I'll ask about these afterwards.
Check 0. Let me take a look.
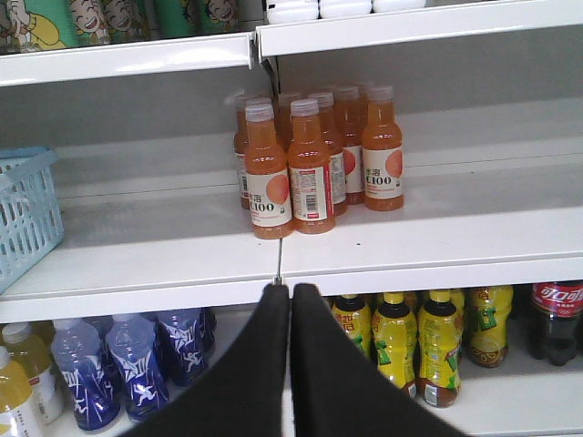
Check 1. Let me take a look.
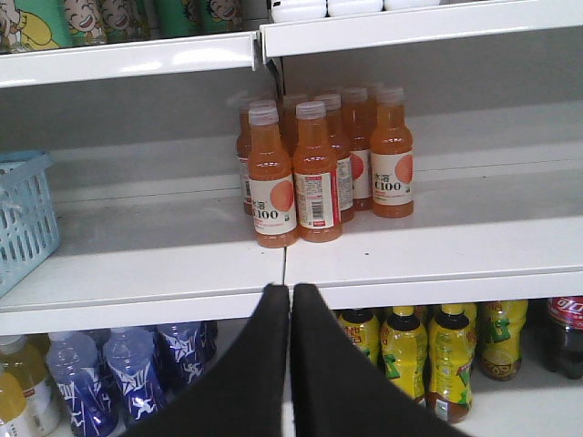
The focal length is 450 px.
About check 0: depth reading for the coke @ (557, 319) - 29.6 in
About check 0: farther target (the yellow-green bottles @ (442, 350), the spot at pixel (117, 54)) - The yellow-green bottles @ (442, 350)
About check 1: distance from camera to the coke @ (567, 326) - 28.4 in
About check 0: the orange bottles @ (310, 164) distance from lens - 25.4 in
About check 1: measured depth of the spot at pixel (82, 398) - 27.3 in
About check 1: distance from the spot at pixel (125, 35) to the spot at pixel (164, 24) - 4.3 in
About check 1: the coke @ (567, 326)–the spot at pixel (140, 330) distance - 26.3 in
